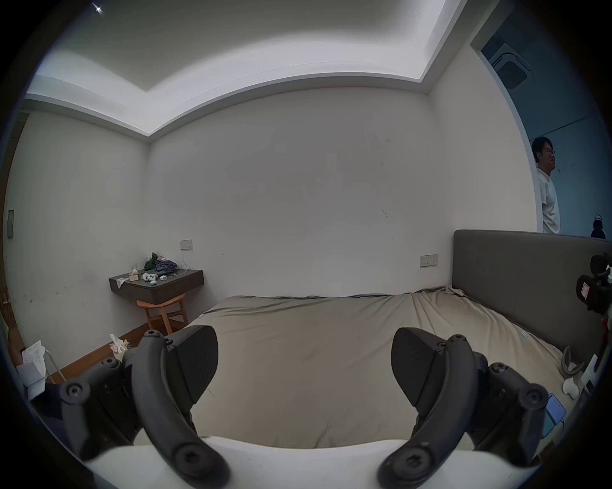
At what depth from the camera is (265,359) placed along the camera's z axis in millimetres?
688

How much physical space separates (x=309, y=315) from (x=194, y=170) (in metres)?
1.685

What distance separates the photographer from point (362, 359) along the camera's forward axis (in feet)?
2.130

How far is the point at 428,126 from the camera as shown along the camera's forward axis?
115.9 centimetres

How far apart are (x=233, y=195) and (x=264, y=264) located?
0.652 metres

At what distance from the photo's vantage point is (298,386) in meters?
0.526

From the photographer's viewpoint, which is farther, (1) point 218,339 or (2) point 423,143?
(2) point 423,143

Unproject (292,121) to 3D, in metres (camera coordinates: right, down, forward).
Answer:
(-0.121, -1.065, 1.322)

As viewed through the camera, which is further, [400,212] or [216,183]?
[216,183]

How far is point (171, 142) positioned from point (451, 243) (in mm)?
3044

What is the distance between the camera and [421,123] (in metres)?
1.168

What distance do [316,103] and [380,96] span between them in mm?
601

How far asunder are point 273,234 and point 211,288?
0.831m

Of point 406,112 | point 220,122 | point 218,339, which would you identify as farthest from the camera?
point 220,122

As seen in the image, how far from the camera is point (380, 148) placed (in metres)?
1.255

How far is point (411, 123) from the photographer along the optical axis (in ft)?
3.882

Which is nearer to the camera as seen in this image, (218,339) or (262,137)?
(218,339)

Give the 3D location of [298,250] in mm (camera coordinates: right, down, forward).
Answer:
(-63, 43, 1419)

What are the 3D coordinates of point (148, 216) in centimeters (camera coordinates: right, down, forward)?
(-187.8, -33.9, 161.2)

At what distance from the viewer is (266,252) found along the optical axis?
1454 mm

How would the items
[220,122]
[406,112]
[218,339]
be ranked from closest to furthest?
[218,339]
[406,112]
[220,122]

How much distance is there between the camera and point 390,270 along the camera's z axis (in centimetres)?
134.0

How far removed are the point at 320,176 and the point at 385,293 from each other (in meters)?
1.070
